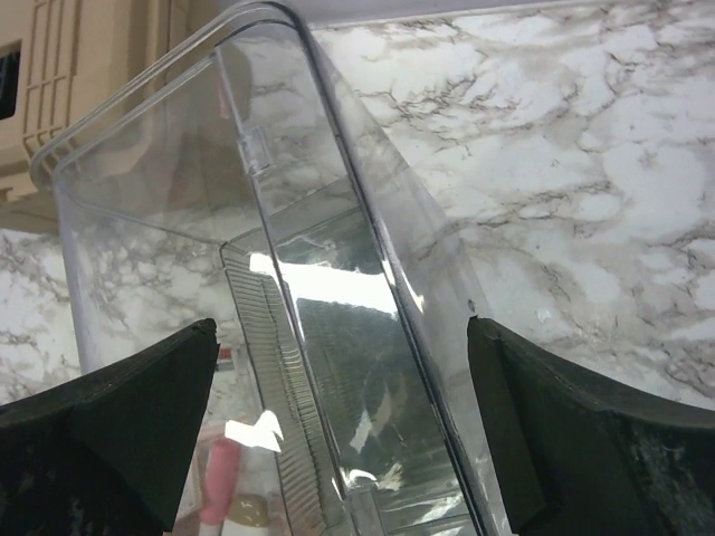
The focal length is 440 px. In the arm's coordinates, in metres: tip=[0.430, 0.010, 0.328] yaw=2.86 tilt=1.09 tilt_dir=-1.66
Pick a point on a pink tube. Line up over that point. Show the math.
Pink tube: at (218, 486)
Spot straight below the gripper: (469, 343)
Offset right in the image ≈ -0.282 m
Offset up in the image ≈ -0.154 m
Image right, in the arm's axes = (cos(yaw), sin(yaw)) = (cos(2.86), sin(2.86)) = (-0.961, 0.278)
Image up, in the arm's axes = (-sin(yaw), cos(yaw)) = (-0.278, -0.961)
Move = offset right × image right + offset up × image up = -0.282 × (-0.961, 0.278) + (-0.154) × (-0.278, -0.961) = (0.314, 0.070) m
Goal = tip + move = (0.430, 0.010) + (0.314, 0.070) = (0.744, 0.080) m
Distance to move = √(0.314² + 0.070²) = 0.322 m
Lined up already (within 0.02 m)? 0.322 ≥ 0.02, so no
